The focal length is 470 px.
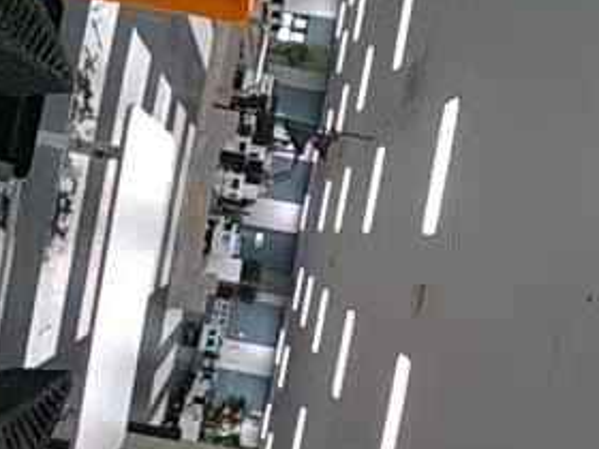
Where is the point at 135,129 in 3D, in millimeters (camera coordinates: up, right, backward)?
(253, -434, -1192)

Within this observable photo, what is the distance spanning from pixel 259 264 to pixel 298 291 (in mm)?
1395

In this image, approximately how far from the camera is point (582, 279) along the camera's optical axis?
239.9cm

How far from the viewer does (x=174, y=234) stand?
6188 millimetres

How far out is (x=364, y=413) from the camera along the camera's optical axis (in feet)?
17.60

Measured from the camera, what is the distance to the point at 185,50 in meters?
4.89

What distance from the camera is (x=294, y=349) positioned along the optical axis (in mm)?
11323

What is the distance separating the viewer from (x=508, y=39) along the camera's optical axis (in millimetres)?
3761

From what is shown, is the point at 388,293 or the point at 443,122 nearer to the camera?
the point at 443,122

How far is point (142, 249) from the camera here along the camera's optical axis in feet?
4.92

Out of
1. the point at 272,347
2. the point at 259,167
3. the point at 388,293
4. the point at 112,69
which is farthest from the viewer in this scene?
the point at 272,347

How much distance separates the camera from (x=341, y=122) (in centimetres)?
1093.1

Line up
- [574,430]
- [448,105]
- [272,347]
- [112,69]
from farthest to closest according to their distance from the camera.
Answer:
[272,347], [448,105], [112,69], [574,430]

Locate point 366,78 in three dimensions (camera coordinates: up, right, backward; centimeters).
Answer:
(278.7, 124.8, -903.0)

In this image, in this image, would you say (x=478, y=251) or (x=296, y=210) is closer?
(x=478, y=251)

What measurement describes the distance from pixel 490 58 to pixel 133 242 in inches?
141.62

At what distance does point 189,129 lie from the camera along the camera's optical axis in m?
5.84

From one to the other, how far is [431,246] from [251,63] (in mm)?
6101

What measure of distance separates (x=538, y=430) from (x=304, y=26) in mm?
13289

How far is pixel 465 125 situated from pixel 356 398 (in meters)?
3.48

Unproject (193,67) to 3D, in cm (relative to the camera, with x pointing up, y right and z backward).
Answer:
(189.8, -128.3, -550.1)

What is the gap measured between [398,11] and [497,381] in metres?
6.49

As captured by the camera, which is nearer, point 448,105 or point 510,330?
point 510,330
